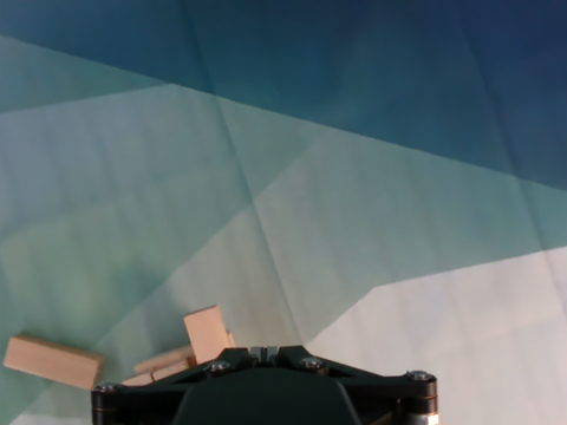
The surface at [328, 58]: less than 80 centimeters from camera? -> Yep
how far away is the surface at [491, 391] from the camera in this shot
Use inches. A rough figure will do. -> It's roughly 17 inches from the lens.
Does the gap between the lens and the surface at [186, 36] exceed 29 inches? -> Nope
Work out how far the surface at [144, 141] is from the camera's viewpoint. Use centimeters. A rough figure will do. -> Its depth is about 44 centimeters.
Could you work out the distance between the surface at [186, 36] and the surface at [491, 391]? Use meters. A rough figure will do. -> My estimate is 0.38 meters.
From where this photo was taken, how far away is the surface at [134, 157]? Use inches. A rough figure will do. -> The surface at [134, 157] sits about 17 inches away.
